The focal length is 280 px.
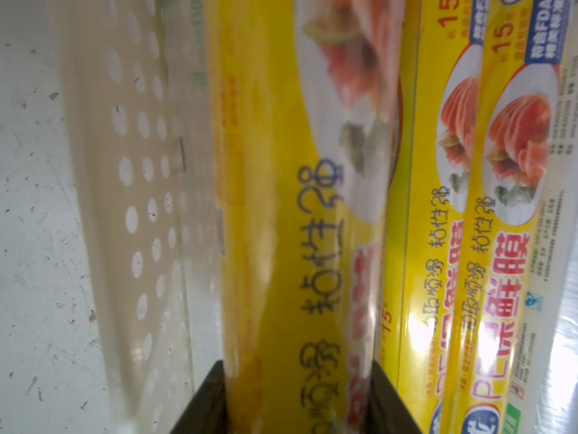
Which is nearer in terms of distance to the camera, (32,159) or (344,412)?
(344,412)

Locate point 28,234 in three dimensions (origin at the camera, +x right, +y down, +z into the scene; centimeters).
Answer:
(-14.4, 0.9, 16.0)

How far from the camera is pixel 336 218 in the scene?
59 millimetres

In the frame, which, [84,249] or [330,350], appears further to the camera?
[84,249]

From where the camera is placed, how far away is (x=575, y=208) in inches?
5.39

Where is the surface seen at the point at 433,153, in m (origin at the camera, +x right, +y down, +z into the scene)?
(0.066, -0.027, 0.126)

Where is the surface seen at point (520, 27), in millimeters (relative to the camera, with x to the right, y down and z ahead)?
(101, -78, 120)

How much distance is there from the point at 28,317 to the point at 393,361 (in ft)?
0.69

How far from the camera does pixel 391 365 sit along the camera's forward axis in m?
0.15

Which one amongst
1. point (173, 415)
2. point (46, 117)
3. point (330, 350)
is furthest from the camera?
point (46, 117)

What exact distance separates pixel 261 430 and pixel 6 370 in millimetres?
200

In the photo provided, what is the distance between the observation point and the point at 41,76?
0.475ft

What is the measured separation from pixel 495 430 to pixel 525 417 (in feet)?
0.07

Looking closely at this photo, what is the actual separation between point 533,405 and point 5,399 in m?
0.32

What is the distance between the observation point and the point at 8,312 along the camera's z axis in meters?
0.17

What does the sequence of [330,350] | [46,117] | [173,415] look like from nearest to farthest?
1. [330,350]
2. [173,415]
3. [46,117]

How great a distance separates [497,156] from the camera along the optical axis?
0.432 feet

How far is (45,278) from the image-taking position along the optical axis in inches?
6.53

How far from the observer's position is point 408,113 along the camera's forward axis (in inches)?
4.92

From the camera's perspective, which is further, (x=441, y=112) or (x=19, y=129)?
(x=19, y=129)

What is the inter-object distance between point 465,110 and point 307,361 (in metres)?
0.12

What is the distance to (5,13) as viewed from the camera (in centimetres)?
13.8

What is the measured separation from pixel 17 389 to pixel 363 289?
0.23 m
